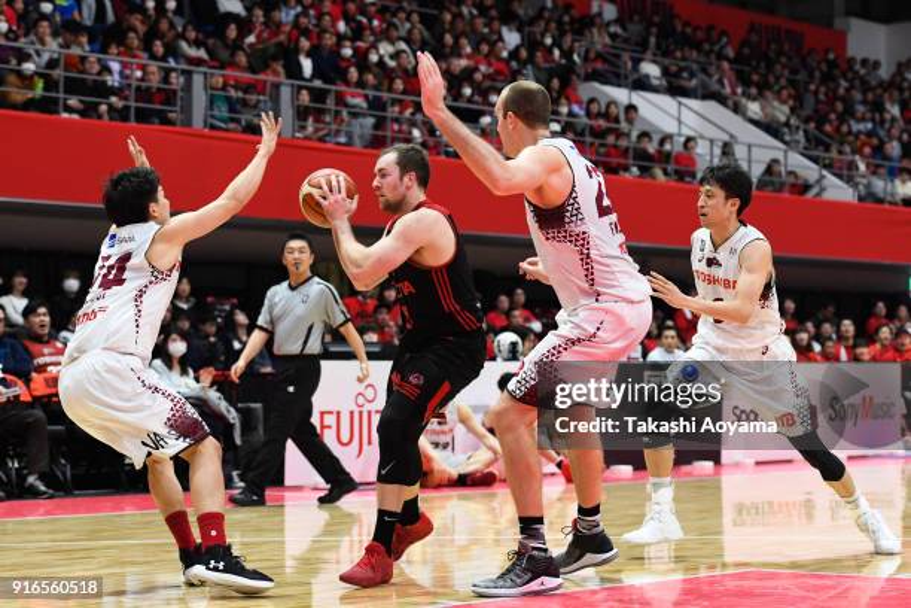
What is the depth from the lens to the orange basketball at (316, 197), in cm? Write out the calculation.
Edge pixels: (344, 172), (304, 217)
Physical span across the view ≈ 28.3 cm
Span in the image = √((344 - 304)² + (217 - 172)²) = 60 px
Focal length ≈ 1370 px
Depth = focal length × physical span / span in the image = 1370 × 28.3 / 60 = 646.2 cm
